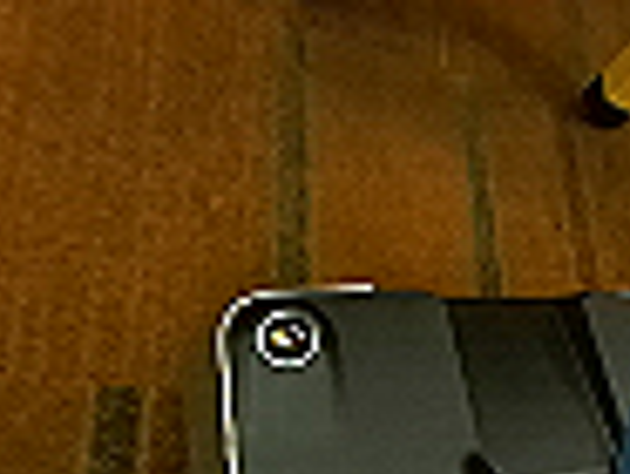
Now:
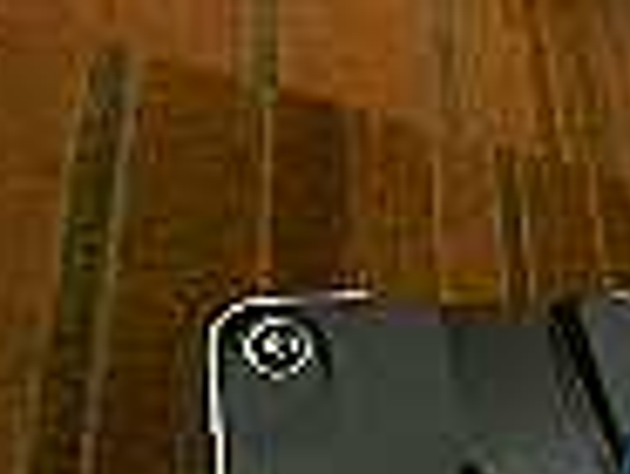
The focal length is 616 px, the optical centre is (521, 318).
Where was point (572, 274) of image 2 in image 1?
hidden
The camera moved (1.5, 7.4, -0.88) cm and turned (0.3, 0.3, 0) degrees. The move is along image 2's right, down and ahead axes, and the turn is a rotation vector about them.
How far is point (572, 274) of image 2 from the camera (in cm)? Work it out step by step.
Same point in image 1: hidden, so can't triangulate
Estimated depth ≈ 116.1 cm
